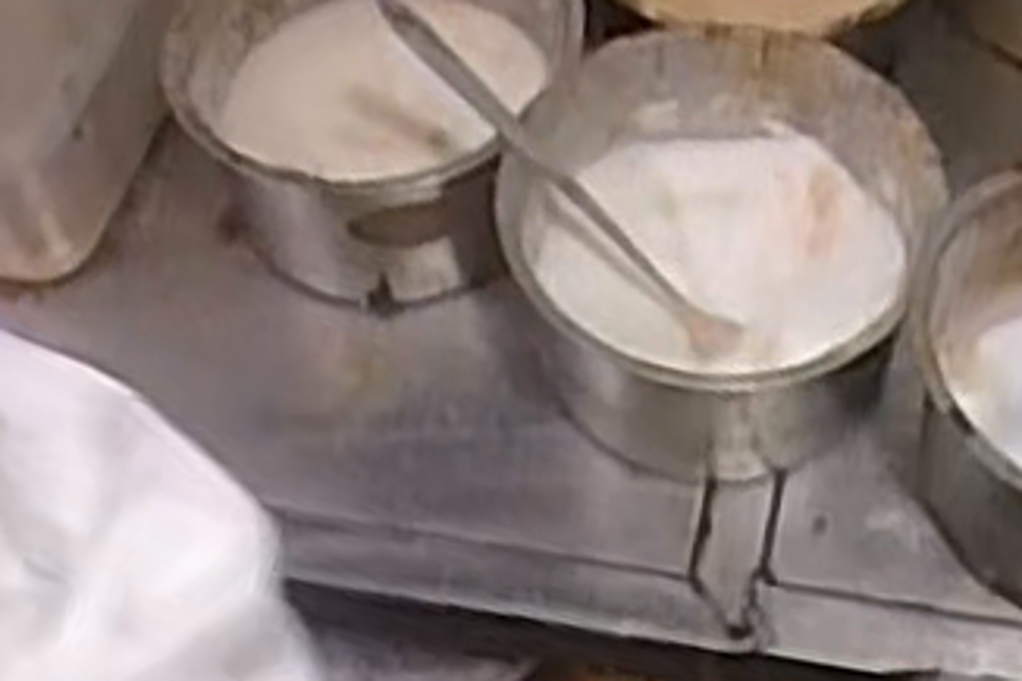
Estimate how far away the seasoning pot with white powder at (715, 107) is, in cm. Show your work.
Endpoints: (493, 202), (945, 202)
Actual size: about 16.5 cm
Size in the image = 945 - 493 = 452 px
Focal length: about 1960 px
Distance = focal length * actual size / size in the image = 1960 * 16.5 / 452 = 71.5 cm
